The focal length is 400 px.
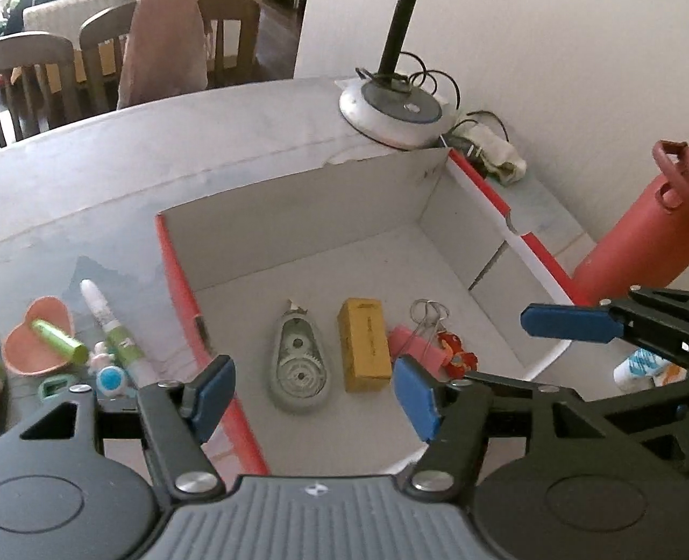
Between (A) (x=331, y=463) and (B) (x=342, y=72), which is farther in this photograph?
(B) (x=342, y=72)

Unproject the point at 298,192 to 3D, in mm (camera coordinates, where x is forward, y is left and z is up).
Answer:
(304, 35, 68)

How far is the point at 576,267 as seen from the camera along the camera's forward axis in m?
0.456

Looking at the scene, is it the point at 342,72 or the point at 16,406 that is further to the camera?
the point at 342,72

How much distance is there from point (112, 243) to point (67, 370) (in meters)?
0.140

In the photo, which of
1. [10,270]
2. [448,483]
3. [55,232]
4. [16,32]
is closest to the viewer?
[448,483]

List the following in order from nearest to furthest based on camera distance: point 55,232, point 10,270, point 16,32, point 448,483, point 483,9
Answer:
point 448,483, point 10,270, point 55,232, point 483,9, point 16,32

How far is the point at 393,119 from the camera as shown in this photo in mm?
511

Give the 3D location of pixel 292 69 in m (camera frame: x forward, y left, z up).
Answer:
(2.104, 0.289, 1.229)

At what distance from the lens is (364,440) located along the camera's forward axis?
0.291 metres

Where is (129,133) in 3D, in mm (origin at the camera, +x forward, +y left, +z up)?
(430, 269, 184)

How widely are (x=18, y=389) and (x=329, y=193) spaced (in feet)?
1.019

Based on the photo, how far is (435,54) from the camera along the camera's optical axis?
0.688 m

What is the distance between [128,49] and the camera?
71.4 centimetres

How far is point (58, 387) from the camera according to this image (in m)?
0.240

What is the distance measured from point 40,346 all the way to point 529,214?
1.901 ft

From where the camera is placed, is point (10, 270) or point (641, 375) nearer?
point (10, 270)

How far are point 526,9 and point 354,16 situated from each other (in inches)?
17.91

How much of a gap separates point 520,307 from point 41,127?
211.0cm

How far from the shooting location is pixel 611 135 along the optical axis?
0.478 m

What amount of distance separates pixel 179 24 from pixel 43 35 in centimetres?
32.3

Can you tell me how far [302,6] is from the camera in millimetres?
2722

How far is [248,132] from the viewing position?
474mm
